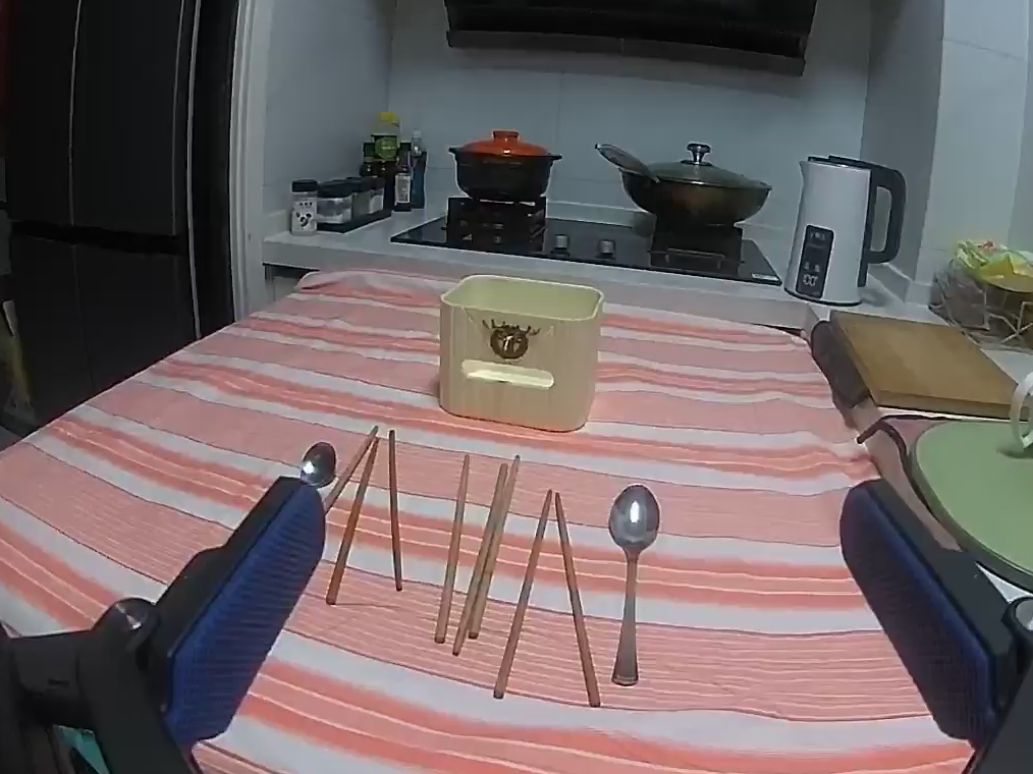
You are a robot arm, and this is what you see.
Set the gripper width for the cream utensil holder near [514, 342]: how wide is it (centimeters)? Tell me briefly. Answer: For the cream utensil holder near [514, 342], the width is 16.2 cm.
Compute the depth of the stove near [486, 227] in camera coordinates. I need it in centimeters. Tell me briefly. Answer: Looking through the camera, the stove near [486, 227] is about 131.6 cm away.
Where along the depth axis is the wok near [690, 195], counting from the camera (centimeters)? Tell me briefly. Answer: From the lens, the wok near [690, 195] is about 117.7 cm away.
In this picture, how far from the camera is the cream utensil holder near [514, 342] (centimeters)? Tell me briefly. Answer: In camera coordinates, the cream utensil holder near [514, 342] has a depth of 62.5 cm.
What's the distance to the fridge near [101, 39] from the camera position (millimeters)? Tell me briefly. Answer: Relative to the camera, the fridge near [101, 39] sits at a depth of 1032 mm.
